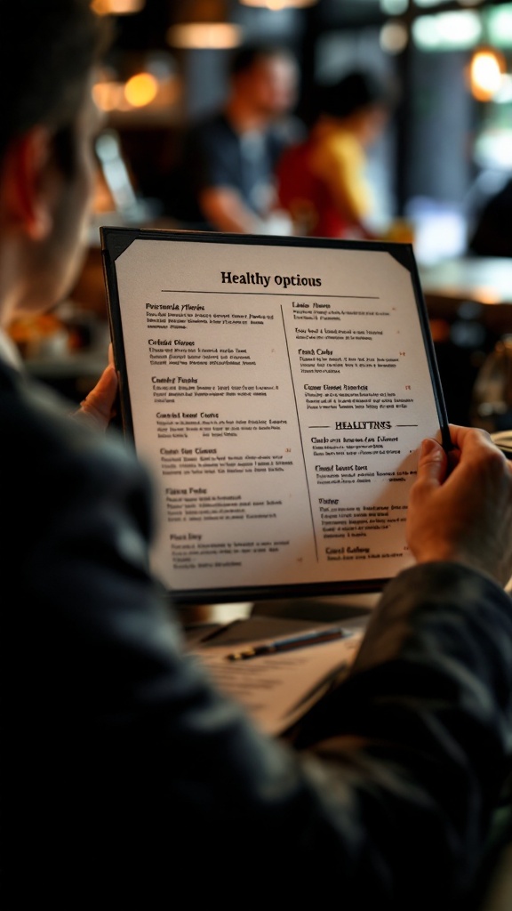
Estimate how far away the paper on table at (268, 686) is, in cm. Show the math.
Edges: (199, 661), (363, 636)
Physical size ≈ 14.2 cm
Size in the image = √((363 − 199)² + (661 − 636)²) = 166 px
Focal length ≈ 950 px
Depth = focal length × physical size ÷ size in the image = 950 × 14.2 ÷ 166 = 81.3 cm
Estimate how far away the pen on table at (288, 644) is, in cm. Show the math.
Edges: (226, 658), (349, 632)
Physical size ≈ 11.9 cm
Size in the image = √((349 − 226)² + (658 − 632)²) = 126 px
Depth = focal length × physical size ÷ size in the image = 950 × 11.9 ÷ 126 = 89.7 cm
